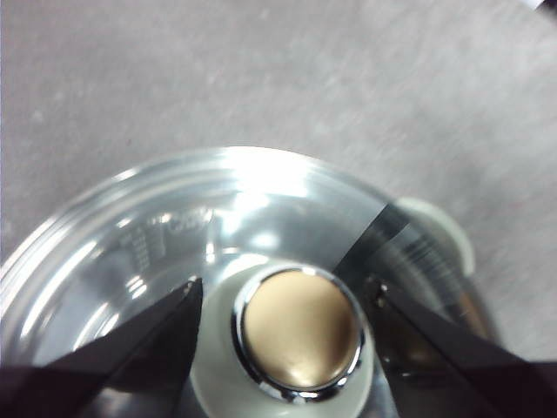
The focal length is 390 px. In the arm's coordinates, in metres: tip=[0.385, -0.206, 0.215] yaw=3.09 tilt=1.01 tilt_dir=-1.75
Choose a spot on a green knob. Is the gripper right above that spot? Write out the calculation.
Green knob: pixel (299, 327)
Going straight down, the gripper lands at: (281, 297)
Gap right in the picture ≈ 0.007 m
Gap up in the picture ≈ -0.010 m
Picture right, in the arm's axes = (cos(yaw), sin(yaw)) = (cos(3.09), sin(3.09)) = (-0.999, 0.052)
Picture up, in the arm's axes = (-sin(yaw), cos(yaw)) = (-0.052, -0.999)
Move = gap right · picture right + gap up · picture up = 0.007 · (-0.999, 0.052) + (-0.010) · (-0.052, -0.999) = (-0.006, 0.010) m
New position = tip + move = (0.385, -0.206) + (-0.006, 0.010) = (0.379, -0.196) m
Distance to move = √((-0.006)² + 0.010²) = 0.012 m
Lined up (within 0.02 m)? 0.012 < 0.02, so yes
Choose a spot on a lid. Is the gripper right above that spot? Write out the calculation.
Lid: pixel (173, 227)
Going straight down, the gripper lands at: (281, 297)
Gap right in the picture ≈ -0.050 m
Gap up in the picture ≈ 0.068 m
Picture right, in the arm's axes = (cos(yaw), sin(yaw)) = (cos(3.09), sin(3.09)) = (-0.999, 0.052)
Picture up, in the arm's axes = (-sin(yaw), cos(yaw)) = (-0.052, -0.999)
Move = gap right · picture right + gap up · picture up = -0.050 · (-0.999, 0.052) + 0.068 · (-0.052, -0.999) = (0.046, -0.071) m
New position = tip + move = (0.385, -0.206) + (0.046, -0.071) = (0.431, -0.277) m
Distance to move = √(0.046² + (-0.071)²) = 0.085 m
Lined up (within 0.02 m)? 0.085 ≥ 0.02, so no
